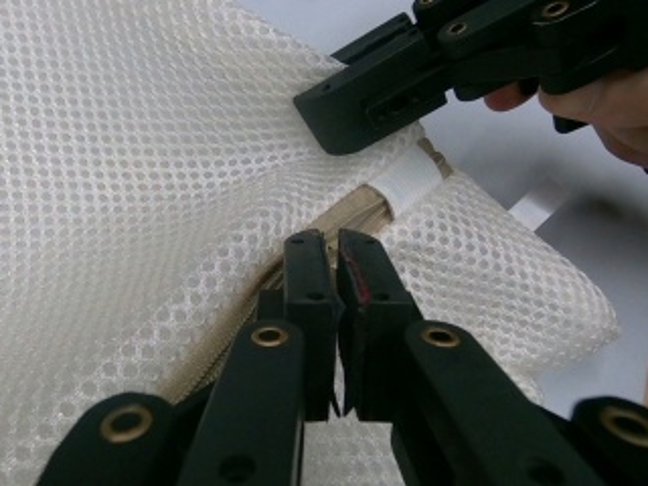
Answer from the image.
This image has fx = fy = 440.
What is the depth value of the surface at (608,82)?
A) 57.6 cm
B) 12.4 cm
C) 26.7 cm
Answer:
B) 12.4 cm
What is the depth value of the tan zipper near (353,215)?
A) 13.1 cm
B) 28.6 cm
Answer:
A) 13.1 cm
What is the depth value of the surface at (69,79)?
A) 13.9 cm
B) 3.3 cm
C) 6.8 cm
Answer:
A) 13.9 cm
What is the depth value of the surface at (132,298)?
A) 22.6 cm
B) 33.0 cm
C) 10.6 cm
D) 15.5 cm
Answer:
C) 10.6 cm
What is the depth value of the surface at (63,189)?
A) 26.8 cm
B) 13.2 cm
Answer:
B) 13.2 cm
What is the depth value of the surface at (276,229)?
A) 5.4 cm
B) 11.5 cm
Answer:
B) 11.5 cm
